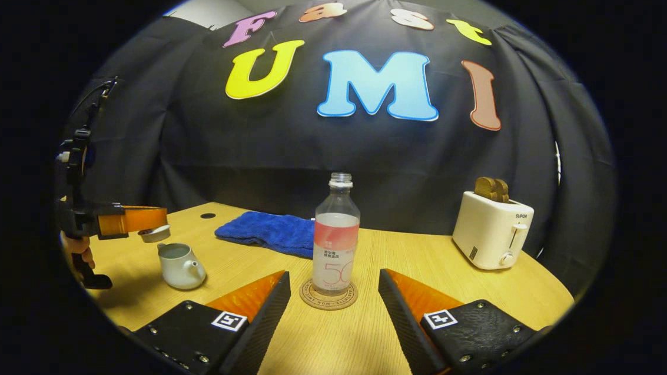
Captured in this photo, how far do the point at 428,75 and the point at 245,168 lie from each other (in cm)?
73.8

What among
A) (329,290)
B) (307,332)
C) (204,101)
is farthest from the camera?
(204,101)

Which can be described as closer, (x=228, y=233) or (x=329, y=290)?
(x=329, y=290)

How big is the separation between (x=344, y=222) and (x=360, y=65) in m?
0.583

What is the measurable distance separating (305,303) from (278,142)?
0.536 meters

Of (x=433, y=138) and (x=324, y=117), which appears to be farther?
(x=324, y=117)

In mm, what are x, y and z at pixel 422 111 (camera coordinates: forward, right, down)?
(476, 264, -259)

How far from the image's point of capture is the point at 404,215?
0.530m

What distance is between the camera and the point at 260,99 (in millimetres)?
585

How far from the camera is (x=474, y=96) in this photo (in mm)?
418

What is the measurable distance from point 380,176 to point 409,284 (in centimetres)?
44.7

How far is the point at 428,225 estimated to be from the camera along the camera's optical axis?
51.6cm

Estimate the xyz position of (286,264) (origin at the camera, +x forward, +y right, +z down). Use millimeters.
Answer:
(327, -91, 166)

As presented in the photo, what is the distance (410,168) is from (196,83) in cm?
93.1

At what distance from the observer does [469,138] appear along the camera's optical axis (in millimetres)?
448

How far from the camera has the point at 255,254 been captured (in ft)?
1.157

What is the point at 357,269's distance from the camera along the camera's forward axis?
33.0 centimetres

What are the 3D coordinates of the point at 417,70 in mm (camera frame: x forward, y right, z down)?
(458, 274, -436)

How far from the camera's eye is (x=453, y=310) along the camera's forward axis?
6.0 cm

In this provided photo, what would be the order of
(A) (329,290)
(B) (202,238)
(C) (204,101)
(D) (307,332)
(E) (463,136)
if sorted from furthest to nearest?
(C) (204,101) → (E) (463,136) → (B) (202,238) → (A) (329,290) → (D) (307,332)

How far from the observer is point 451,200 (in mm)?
489

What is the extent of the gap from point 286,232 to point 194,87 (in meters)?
0.790

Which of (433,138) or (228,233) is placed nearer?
(228,233)
